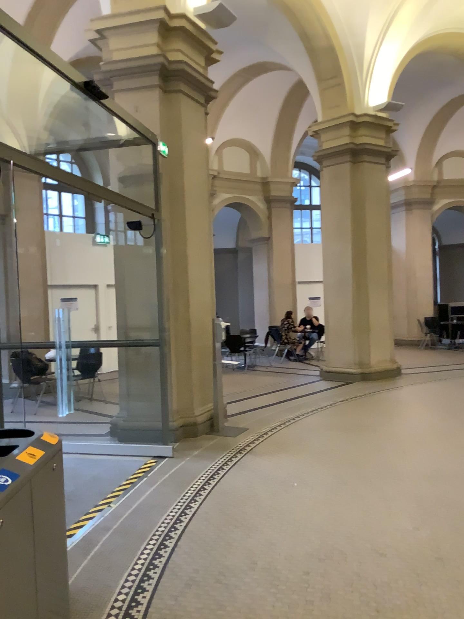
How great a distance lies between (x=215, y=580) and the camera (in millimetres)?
2840

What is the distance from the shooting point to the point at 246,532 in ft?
11.1

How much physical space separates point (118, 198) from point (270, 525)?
9.60 feet

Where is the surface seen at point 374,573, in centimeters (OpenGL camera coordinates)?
(79, -148, -287)

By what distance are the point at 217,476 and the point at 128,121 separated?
3.27m

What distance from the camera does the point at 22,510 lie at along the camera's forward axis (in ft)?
5.69

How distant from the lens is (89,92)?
3955mm

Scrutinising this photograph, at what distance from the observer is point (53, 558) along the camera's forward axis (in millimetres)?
1935

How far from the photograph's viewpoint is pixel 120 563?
120 inches

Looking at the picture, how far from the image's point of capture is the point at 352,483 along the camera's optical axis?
13.8 ft

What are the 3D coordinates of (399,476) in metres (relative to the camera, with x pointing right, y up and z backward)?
(1.40, -1.43, -4.34)

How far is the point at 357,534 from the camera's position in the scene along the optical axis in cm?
332

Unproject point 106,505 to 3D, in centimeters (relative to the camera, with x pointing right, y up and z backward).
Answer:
(-97, -151, -391)

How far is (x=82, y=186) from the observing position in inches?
153
